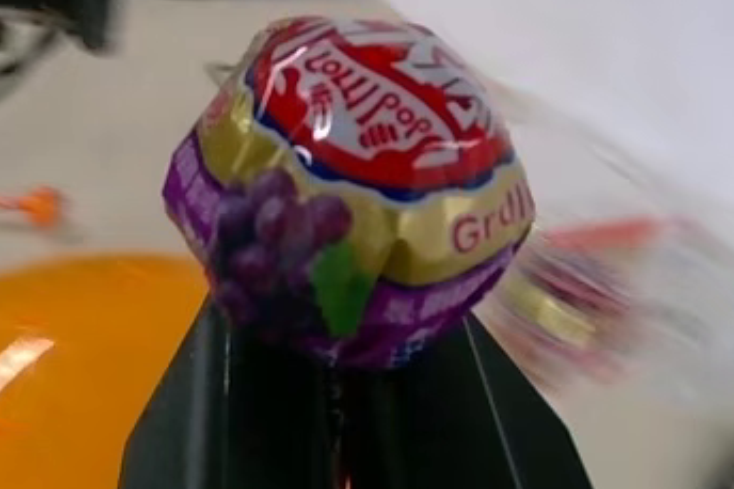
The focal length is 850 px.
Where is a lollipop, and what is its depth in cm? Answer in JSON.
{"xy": [346, 195], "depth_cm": 6.2}
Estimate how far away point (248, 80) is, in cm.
7.1
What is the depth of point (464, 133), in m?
0.07
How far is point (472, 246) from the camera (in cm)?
6.4
